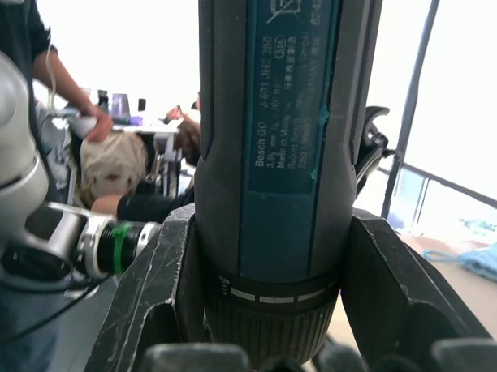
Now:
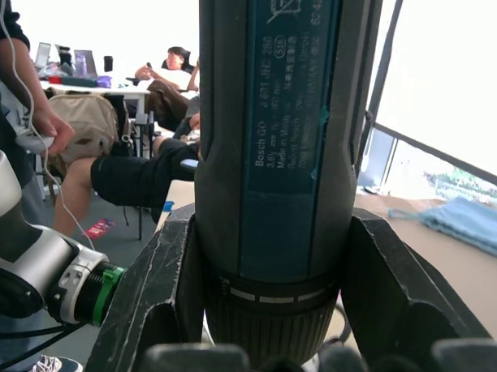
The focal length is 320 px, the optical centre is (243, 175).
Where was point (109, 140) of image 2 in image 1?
[137, 177]
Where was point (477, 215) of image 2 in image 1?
out of view
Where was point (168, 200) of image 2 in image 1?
hidden
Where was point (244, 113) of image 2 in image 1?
on the gripper
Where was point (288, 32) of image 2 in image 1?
on the gripper
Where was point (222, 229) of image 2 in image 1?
on the gripper
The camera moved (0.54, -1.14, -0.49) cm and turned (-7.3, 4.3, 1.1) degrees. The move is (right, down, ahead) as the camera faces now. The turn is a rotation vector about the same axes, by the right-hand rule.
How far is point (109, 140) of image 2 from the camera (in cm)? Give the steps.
Match in image 1: (137, 177)
Lens distortion: small
With the camera's turn undone = (137, 177) rotated by (7.3, -4.3, -1.1) degrees = (108, 138)
Shift in y = 138 − 140 = -2 px, too small to triangulate
Estimated depth ≈ 133.2 cm
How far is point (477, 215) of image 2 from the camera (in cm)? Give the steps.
Match in image 1: out of view, so can't triangulate
Estimated depth ≈ 73.0 cm
